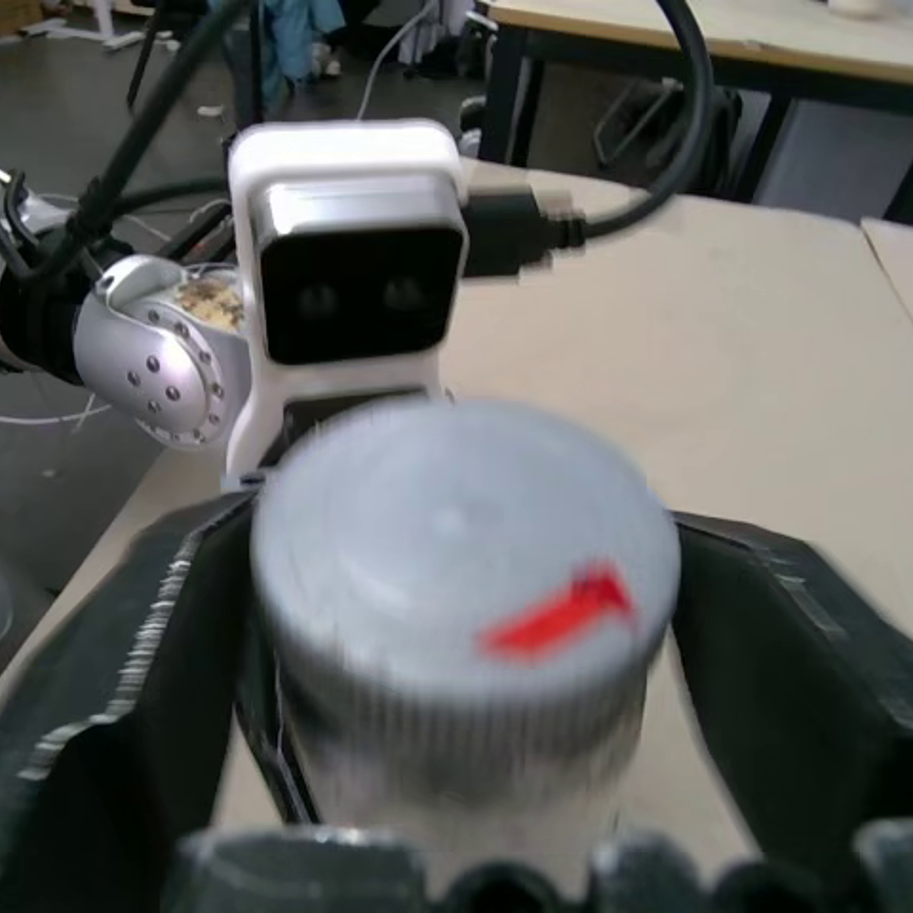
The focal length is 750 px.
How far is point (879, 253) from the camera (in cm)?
56.3
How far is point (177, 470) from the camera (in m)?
0.315
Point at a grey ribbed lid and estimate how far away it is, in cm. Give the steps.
Pixel: (444, 543)
Edge pixels: (255, 573), (678, 573)
Size in pixels = 678 - 255 = 423 px
Real size ≈ 4.6 cm
Depth = focal length * real size / size in pixels = 750 * 4.6 / 423 = 8.2 cm
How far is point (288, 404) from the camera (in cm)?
17.2
